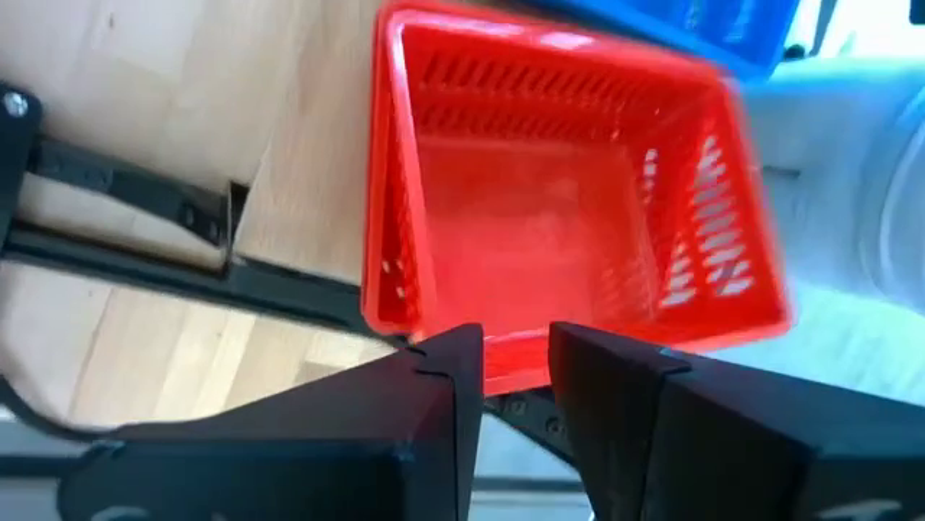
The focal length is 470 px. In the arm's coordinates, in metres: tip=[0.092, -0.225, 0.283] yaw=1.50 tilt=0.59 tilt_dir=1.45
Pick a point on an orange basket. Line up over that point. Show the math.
Orange basket: pixel (567, 209)
Spot straight below the gripper: (326, 217)
Offset right in the image ≈ 0.119 m
Offset up in the image ≈ -0.007 m
Image right, in the arm's axes = (cos(yaw), sin(yaw)) = (cos(1.50), sin(1.50)) = (0.071, 0.997)
Image up, in the arm's axes = (-sin(yaw), cos(yaw)) = (-0.997, 0.071)
Move = offset right · image right + offset up · image up = 0.119 · (0.071, 0.997) + (-0.007) · (-0.997, 0.071) = (0.015, 0.118) m
New position = tip + move = (0.092, -0.225) + (0.015, 0.118) = (0.107, -0.107) m
Distance to move = √(0.015² + 0.118²) = 0.119 m
Lined up to begin with (within 0.02 m)? 0.119 ≥ 0.02, so no
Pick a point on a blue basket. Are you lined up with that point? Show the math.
Blue basket: pixel (730, 31)
Spot straight below the gripper: (326, 217)
Offset right in the image ≈ 0.196 m
Offset up in the image ≈ 0.082 m
Image right, in the arm's axes = (cos(yaw), sin(yaw)) = (cos(1.50), sin(1.50)) = (0.071, 0.997)
Image up, in the arm's axes = (-sin(yaw), cos(yaw)) = (-0.997, 0.071)
Move = offset right · image right + offset up · image up = 0.196 · (0.071, 0.997) + 0.082 · (-0.997, 0.071) = (-0.068, 0.201) m
New position = tip + move = (0.092, -0.225) + (-0.068, 0.201) = (0.024, -0.024) m
Distance to move = √((-0.068)² + 0.201²) = 0.212 m
Lined up (within 0.02 m)? 0.212 ≥ 0.02, so no
